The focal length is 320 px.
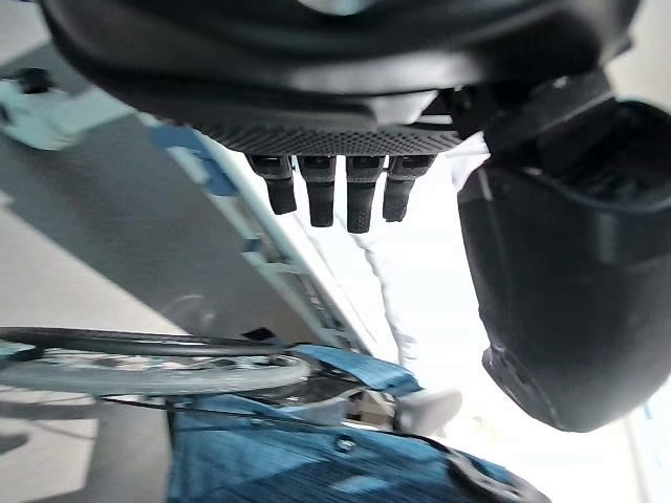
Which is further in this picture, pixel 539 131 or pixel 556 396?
pixel 556 396

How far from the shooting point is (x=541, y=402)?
0.082 meters

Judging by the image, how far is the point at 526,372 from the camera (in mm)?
79

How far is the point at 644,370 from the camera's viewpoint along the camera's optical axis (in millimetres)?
63

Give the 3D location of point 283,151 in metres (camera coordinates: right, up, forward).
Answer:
(-0.016, 0.027, 0.077)

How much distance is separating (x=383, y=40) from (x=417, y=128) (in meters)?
0.020

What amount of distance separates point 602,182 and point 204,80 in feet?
0.214

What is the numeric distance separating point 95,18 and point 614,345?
102 mm

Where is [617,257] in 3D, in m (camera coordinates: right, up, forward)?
(0.042, 0.001, 0.050)

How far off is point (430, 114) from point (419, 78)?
11mm

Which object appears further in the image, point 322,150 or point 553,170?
point 322,150

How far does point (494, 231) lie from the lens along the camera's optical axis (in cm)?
6.5

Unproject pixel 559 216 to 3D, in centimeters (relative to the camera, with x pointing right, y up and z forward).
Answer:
(3.4, 0.8, 5.3)

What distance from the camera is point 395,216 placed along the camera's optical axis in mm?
165

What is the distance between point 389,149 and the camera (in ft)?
0.251

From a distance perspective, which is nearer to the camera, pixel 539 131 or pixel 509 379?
pixel 539 131

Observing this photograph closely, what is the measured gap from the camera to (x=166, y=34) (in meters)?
0.046

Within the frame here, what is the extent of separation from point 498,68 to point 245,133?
4.7 centimetres

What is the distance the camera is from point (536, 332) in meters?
0.070

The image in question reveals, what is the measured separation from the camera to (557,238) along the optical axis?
5.5 cm
